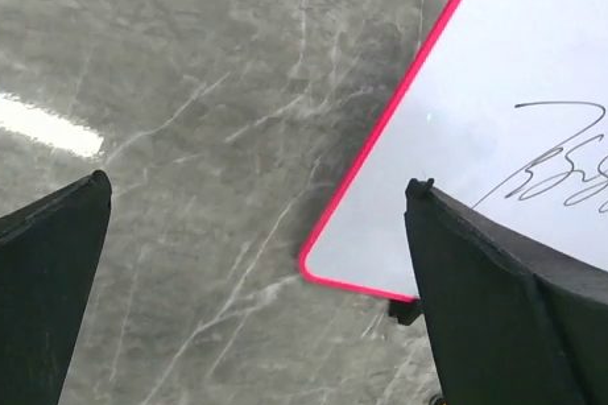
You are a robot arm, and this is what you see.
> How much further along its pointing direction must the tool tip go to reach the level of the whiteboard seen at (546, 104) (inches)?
7 in.
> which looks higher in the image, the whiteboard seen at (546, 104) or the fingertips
The whiteboard seen at (546, 104).
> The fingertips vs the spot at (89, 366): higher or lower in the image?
Higher.
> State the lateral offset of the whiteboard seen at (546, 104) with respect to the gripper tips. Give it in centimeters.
Right by 20 cm.
